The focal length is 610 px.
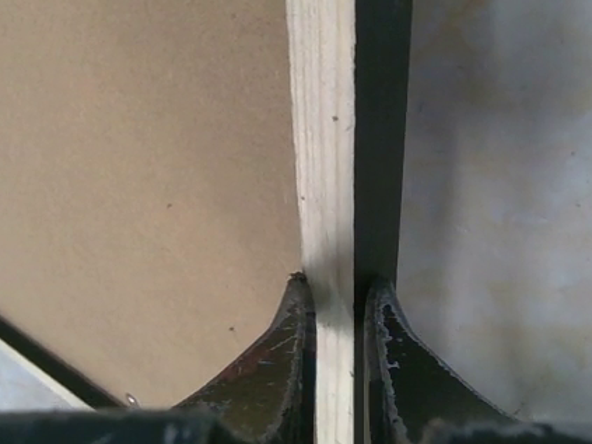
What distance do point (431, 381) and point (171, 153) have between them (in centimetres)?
14.0

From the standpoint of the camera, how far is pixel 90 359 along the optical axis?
345 mm

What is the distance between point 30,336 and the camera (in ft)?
1.281

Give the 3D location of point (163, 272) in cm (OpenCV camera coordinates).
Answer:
(-5.1, 2.0, 24.5)

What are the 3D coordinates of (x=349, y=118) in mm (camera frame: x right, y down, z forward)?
(11, -20, 118)

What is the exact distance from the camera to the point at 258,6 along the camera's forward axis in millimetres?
144

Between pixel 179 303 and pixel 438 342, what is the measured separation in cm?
10.4

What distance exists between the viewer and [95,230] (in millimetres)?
261

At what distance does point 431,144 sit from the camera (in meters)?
0.183

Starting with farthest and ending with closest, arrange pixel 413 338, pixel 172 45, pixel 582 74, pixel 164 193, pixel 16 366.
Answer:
pixel 16 366 → pixel 164 193 → pixel 172 45 → pixel 582 74 → pixel 413 338

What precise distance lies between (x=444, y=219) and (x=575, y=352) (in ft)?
0.219

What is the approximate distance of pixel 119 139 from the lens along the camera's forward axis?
0.215m

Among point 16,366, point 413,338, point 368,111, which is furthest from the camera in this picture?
point 16,366

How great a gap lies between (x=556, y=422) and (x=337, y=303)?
0.502 ft

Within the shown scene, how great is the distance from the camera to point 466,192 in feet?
0.614

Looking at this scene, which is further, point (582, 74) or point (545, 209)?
point (545, 209)

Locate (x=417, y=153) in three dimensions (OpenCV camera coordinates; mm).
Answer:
(39, -22, 188)

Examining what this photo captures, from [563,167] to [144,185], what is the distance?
0.461 ft

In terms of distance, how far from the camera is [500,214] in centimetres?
18.6

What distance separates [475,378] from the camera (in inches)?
9.26

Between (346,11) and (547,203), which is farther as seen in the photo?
(547,203)

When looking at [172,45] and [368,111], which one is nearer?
[368,111]

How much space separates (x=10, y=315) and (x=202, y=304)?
0.208m
